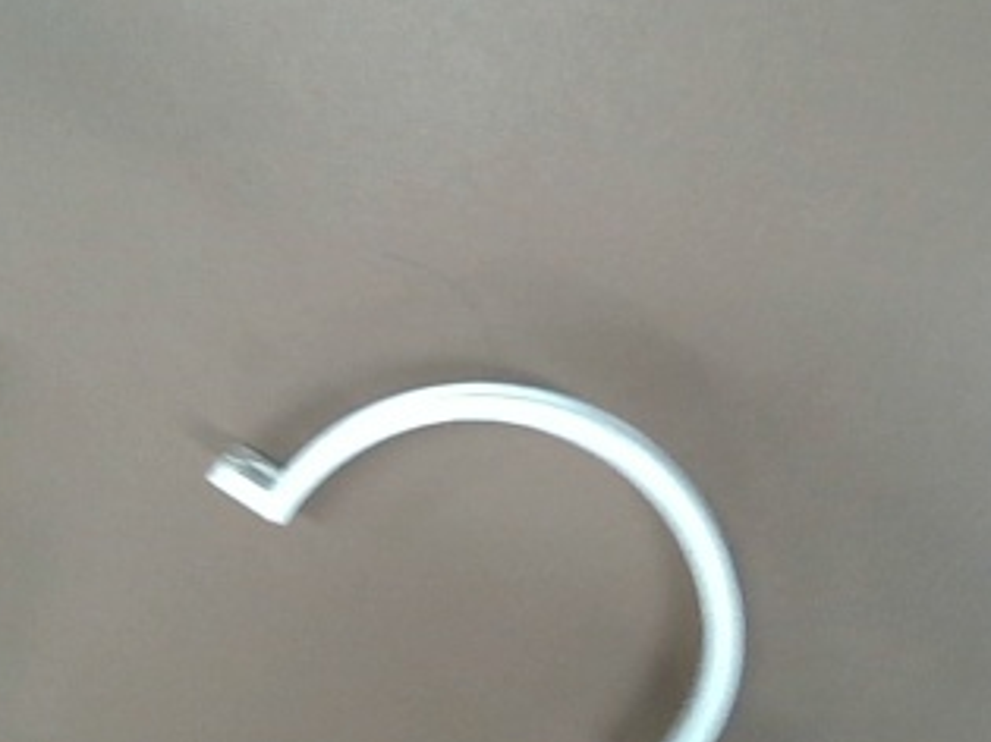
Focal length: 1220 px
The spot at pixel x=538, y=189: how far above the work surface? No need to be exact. ~0 mm
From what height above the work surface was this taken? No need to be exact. ~385 mm
